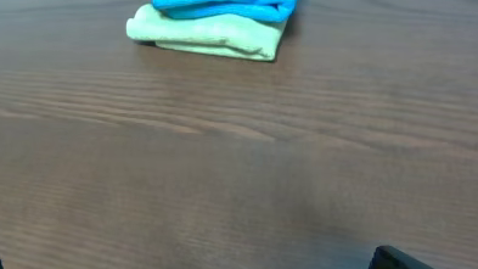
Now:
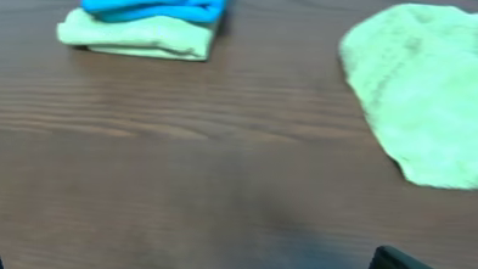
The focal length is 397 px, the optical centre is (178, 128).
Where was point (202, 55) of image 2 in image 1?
[270, 55]
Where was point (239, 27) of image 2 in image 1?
[309, 28]
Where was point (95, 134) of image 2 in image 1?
[160, 129]
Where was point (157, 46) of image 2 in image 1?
[225, 45]
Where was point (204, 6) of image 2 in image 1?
[275, 5]
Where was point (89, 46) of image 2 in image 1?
[156, 43]
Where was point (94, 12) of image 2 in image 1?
[162, 9]
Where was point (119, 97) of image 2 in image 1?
[185, 94]
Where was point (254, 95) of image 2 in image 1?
[323, 98]
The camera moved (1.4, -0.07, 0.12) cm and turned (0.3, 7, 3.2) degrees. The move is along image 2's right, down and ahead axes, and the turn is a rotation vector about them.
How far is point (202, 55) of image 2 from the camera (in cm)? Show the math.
Same point in image 1: (270, 55)
Lens distortion: small
Corrected for the turn = (270, 55) rotated by (-0.3, -7, -3.2) degrees = (216, 55)
Parallax in x = 216 - 202 = 14 px
Pixels from centre = 216 - 178 = 38 px
Depth = (focal length * move right - pixels from centre * move ahead) / parallax = (397 * 1.4 - 38 * 0.12) / 14 = (555.8 - 4.56) / 14 = 551.24 / 14 = 39.4 cm
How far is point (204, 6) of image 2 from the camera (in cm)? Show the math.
Same point in image 1: (275, 5)
Lens distortion: small
Corrected for the turn = (275, 5) rotated by (-0.3, -7, -3.2) degrees = (218, 6)
Parallax in x = 218 - 204 = 14 px
Pixels from centre = 218 - 178 = 40 px
Depth = (focal length * move right - pixels from centre * move ahead) / parallax = (397 * 1.4 - 40 * 0.12) / 14 = (555.8 - 4.8) / 14 = 551 / 14 = 39.4 cm
